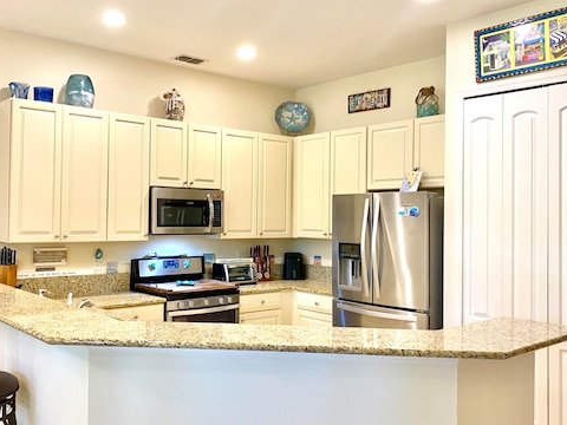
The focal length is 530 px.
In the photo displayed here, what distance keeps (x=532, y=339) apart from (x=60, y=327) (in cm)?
178

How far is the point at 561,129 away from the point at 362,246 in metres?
1.52

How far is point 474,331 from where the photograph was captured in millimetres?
2125

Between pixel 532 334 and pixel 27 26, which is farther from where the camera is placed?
pixel 27 26

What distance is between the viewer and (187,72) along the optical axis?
4798 mm

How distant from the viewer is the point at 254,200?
4.98m

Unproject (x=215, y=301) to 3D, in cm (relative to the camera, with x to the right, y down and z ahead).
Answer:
(-55, 72, 427)

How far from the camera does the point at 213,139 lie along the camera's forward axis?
4650 mm

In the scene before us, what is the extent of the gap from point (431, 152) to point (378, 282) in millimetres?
1088

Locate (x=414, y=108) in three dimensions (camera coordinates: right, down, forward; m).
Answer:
(1.12, -0.90, 4.64)

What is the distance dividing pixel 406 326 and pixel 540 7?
218 centimetres

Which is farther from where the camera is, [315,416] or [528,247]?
[528,247]

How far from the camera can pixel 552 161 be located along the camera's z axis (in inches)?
125

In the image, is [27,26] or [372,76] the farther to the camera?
[372,76]

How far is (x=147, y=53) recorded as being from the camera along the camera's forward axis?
14.3 feet

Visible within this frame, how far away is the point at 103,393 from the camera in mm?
1963

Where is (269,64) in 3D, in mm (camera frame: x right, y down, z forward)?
(-123, -1316, 4701)

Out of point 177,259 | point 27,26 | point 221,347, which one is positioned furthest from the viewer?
point 177,259

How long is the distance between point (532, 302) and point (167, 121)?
9.74ft

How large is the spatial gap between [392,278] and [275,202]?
167 centimetres

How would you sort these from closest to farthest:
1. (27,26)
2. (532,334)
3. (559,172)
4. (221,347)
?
1. (221,347)
2. (532,334)
3. (559,172)
4. (27,26)

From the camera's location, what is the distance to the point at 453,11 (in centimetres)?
348

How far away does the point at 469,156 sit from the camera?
355cm
